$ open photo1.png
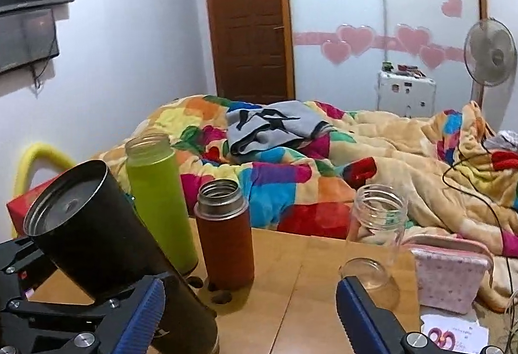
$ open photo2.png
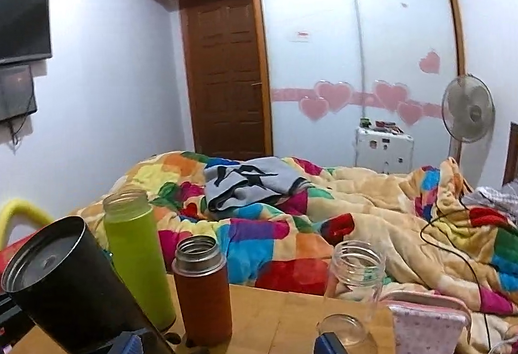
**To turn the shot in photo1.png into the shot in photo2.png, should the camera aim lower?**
no

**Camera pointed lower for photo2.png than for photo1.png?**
no

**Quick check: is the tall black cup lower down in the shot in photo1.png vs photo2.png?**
no

